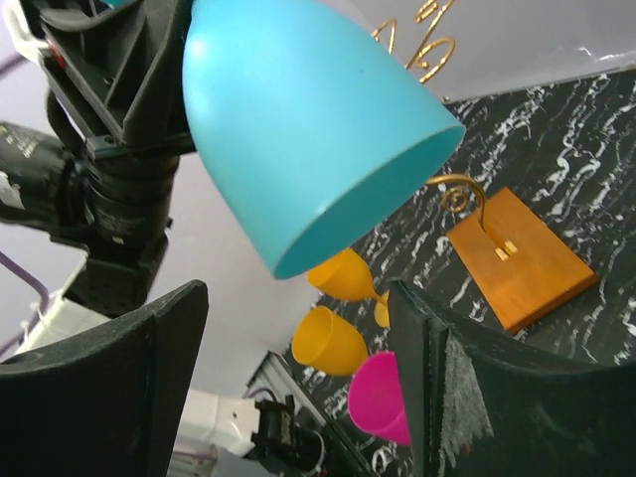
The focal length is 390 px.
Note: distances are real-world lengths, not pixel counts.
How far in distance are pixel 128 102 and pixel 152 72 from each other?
0.037 m

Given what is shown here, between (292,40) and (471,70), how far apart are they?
32.56 inches

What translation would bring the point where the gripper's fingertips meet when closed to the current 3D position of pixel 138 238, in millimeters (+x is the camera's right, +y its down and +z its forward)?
(-127, -20, 142)

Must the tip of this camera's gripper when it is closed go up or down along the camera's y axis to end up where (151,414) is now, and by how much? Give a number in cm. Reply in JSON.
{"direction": "down", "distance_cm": 2.6}

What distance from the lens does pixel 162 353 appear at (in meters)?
0.104

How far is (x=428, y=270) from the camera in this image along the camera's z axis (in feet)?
2.204

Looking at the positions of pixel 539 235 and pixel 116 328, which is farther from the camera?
pixel 539 235

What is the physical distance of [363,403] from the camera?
42.4 centimetres

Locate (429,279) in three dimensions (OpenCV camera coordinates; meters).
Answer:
(0.187, 0.063, 0.658)

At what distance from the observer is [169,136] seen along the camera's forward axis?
203 mm

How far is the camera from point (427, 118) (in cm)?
11.0

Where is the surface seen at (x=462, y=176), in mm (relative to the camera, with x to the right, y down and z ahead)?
(175, -80, 475)

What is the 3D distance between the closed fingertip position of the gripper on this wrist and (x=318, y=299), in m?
0.748

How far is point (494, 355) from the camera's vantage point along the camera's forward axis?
74mm

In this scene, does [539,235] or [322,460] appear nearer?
[539,235]

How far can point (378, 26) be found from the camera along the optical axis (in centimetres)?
85.6

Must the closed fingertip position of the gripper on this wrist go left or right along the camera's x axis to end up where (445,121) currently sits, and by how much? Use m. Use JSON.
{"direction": "right", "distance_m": 0.045}

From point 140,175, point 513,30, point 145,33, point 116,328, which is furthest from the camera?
point 513,30

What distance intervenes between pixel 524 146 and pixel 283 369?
63.4cm

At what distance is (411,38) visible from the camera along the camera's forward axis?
0.830m

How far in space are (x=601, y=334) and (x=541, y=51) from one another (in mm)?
510

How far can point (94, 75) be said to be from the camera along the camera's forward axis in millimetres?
204

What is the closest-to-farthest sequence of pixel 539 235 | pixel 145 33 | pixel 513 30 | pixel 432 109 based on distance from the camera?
1. pixel 432 109
2. pixel 145 33
3. pixel 539 235
4. pixel 513 30

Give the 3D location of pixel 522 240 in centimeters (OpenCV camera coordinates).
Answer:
(28.1, -0.2, 53.6)

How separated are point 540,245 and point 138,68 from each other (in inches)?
19.97

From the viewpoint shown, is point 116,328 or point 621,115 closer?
point 116,328

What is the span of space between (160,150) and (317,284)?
40.6cm
